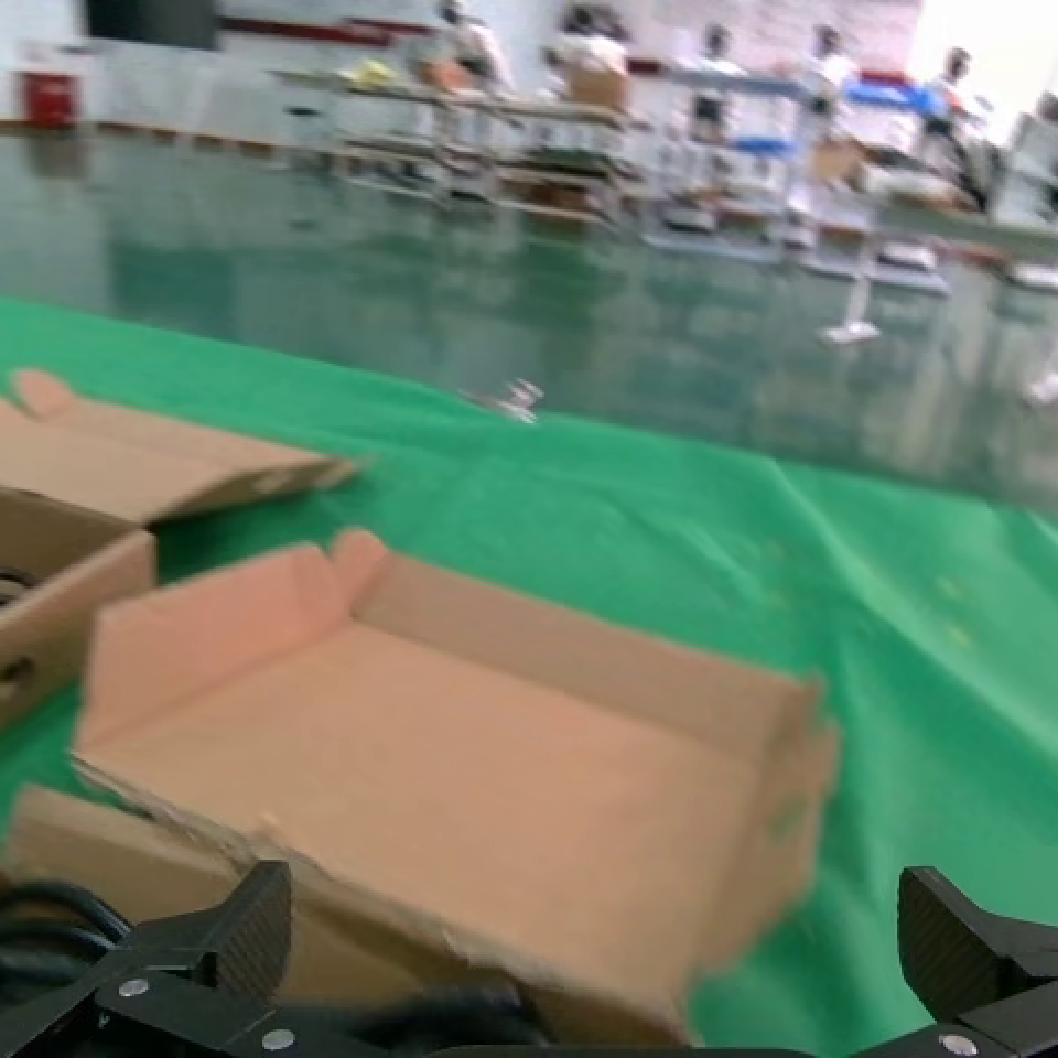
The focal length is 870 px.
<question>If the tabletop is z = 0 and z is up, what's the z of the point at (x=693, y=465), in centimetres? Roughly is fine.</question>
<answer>roughly 3 cm</answer>
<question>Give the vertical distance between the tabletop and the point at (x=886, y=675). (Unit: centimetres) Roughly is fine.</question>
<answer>roughly 0 cm</answer>
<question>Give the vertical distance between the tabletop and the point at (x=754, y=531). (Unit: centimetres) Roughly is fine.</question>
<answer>roughly 2 cm</answer>
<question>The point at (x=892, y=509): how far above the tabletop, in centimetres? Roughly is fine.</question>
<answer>roughly 4 cm</answer>
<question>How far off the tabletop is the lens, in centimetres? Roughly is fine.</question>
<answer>roughly 18 cm</answer>
